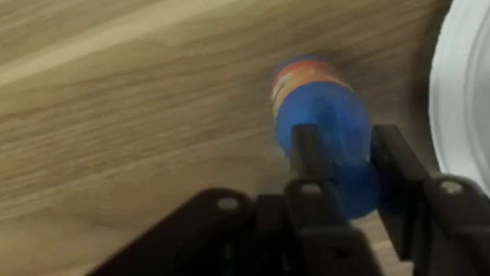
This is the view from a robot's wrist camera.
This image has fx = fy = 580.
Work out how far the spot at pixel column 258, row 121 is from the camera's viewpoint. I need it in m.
0.301 metres

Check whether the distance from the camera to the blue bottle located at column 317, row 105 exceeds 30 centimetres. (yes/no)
No

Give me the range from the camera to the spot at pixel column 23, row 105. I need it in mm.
308 millimetres

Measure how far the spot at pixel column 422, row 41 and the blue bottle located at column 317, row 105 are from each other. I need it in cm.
11.8 centimetres

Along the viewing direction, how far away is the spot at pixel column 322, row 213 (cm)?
11.9 centimetres

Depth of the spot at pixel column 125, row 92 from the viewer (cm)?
30.0 centimetres

